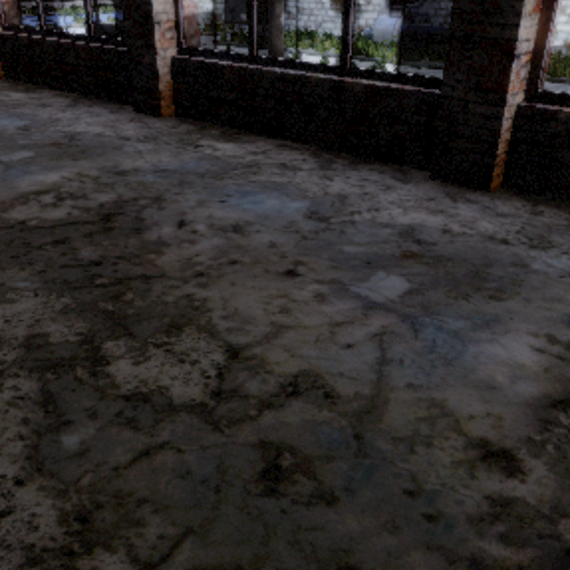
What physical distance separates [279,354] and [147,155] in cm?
411

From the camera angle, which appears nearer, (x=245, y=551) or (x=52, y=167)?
(x=245, y=551)

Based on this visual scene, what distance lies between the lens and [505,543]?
2.06 m

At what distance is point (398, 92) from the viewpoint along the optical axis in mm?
6218

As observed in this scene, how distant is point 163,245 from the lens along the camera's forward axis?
4.49 metres

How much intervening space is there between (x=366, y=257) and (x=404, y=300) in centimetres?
67

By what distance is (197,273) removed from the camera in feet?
13.3

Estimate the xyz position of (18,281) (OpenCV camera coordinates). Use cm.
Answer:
(-164, 0, 394)

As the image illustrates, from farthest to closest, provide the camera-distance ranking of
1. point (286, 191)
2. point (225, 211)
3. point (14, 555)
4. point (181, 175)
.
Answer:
1. point (181, 175)
2. point (286, 191)
3. point (225, 211)
4. point (14, 555)

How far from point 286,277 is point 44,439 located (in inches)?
75.2

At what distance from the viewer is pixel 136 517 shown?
2.15 meters

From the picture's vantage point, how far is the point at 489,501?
2.24m

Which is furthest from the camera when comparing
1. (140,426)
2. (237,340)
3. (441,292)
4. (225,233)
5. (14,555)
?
(225,233)

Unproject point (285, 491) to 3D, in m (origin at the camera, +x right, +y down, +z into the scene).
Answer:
(0.00, 0.78, 2.28)

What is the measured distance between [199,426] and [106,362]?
0.72m

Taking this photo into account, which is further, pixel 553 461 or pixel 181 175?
pixel 181 175

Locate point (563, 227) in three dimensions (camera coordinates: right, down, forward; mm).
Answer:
(2093, -398, 4885)

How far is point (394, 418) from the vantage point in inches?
106

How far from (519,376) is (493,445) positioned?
23.1 inches

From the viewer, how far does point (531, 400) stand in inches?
111

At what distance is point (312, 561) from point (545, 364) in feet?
5.62

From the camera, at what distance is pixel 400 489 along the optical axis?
2295 millimetres

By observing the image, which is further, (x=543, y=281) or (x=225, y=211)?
(x=225, y=211)
